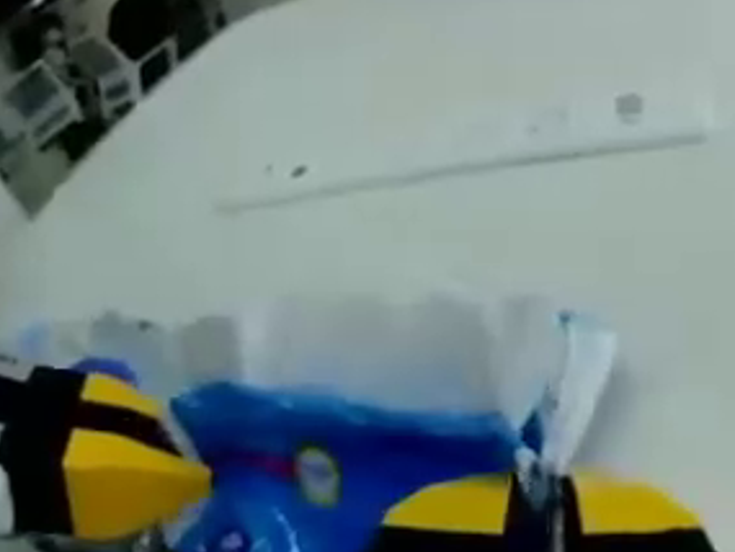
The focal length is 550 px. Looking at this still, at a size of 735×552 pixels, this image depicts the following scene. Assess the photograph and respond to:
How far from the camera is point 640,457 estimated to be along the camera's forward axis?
0.443 feet

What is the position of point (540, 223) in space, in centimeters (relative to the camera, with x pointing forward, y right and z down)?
(22.0, 7.2, -2.2)

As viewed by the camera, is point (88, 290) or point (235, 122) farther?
point (235, 122)

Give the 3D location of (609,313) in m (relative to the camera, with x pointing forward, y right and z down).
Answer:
(0.173, 0.082, 0.014)

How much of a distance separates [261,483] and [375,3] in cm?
59.4

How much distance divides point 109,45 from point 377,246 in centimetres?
315.9

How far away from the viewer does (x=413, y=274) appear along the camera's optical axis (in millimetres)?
234

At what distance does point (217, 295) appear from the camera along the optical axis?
0.958ft

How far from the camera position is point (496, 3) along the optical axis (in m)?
0.444

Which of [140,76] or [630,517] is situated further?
[140,76]

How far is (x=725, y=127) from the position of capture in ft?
0.679

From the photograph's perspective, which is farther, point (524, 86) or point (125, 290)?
point (125, 290)

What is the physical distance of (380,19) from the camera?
54.7cm

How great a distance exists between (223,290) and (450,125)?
16.0cm

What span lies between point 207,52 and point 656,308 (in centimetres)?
87.2

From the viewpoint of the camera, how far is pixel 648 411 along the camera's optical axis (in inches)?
5.63

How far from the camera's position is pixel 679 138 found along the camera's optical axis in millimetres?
216

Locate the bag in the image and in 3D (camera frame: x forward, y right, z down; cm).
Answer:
(315, 460), at (15.8, -1.8, 5.5)
